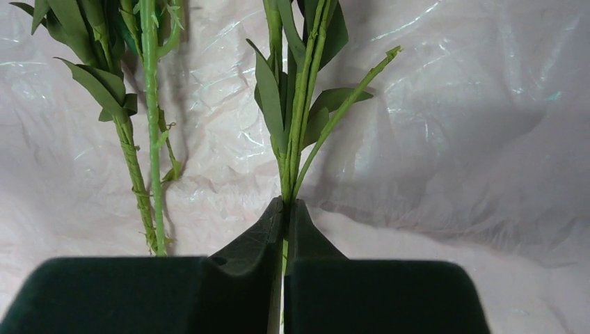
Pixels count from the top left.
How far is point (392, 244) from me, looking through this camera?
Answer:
6.2 in.
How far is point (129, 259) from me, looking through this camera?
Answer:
1.3 in.
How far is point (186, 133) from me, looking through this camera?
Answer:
7.0 in.
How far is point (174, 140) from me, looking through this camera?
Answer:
7.1 in.
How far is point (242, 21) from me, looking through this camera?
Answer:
5.3 in.
